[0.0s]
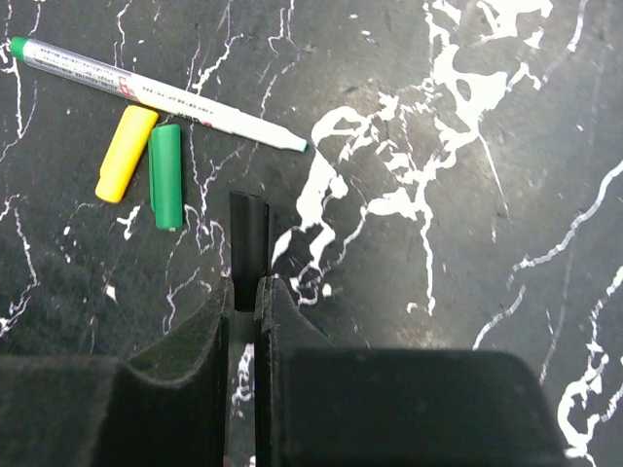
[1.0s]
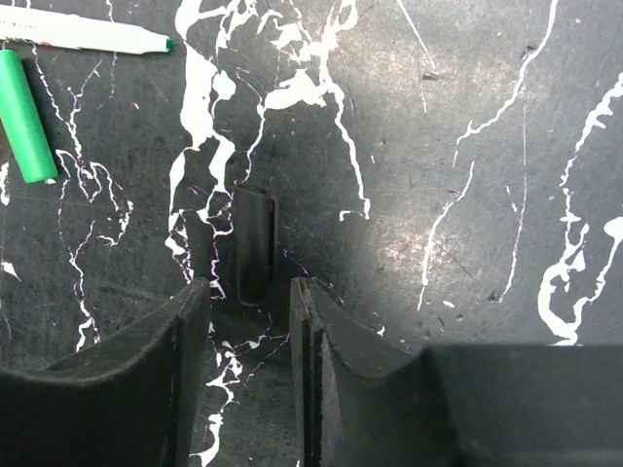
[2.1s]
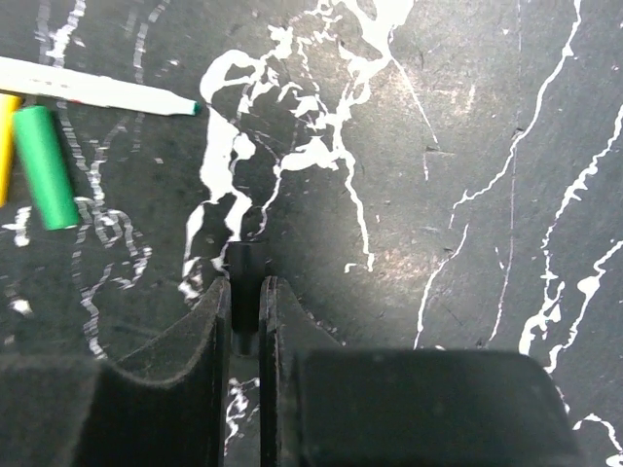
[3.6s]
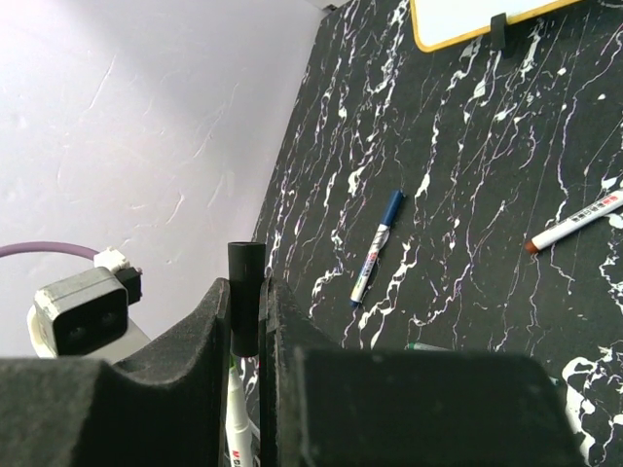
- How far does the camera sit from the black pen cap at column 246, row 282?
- 14.0 cm
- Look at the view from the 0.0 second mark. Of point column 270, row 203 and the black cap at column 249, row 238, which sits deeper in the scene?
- point column 270, row 203
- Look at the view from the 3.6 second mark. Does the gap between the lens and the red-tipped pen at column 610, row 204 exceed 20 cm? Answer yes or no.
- yes
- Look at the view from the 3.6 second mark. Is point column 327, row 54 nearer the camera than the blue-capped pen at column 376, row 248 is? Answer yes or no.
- no
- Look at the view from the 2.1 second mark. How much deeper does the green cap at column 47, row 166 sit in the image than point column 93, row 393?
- 10.5 cm
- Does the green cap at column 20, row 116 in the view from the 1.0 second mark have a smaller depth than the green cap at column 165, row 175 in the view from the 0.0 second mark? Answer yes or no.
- yes
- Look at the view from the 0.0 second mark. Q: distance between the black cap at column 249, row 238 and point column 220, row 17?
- 9.2 cm
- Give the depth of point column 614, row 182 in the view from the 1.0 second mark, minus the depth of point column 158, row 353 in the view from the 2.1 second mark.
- 6.2 cm
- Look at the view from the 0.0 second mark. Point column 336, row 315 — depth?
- 18.1 cm
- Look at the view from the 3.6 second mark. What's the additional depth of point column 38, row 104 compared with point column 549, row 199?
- 25.9 cm
